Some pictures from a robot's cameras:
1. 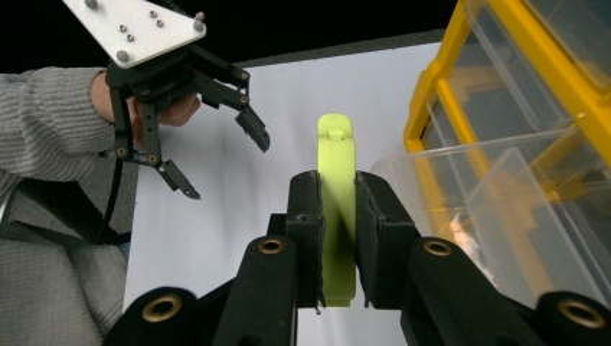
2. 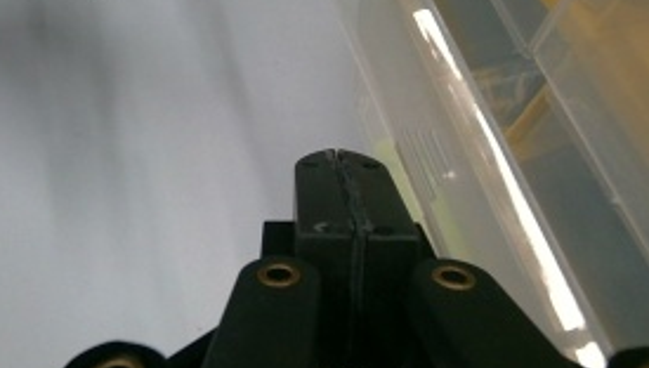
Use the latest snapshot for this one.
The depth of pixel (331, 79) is 0.315 meters.
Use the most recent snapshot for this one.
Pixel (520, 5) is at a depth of 0.212 meters.
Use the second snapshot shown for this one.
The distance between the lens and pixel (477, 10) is 0.259 meters.
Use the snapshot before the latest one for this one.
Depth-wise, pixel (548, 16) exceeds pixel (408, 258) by 0.106 meters.
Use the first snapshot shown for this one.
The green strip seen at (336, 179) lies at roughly 0.102 meters from the camera.
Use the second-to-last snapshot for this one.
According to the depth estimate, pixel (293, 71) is 0.469 meters from the camera.
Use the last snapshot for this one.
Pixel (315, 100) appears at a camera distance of 0.309 meters.
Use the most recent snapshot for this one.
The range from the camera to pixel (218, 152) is 0.290 meters.
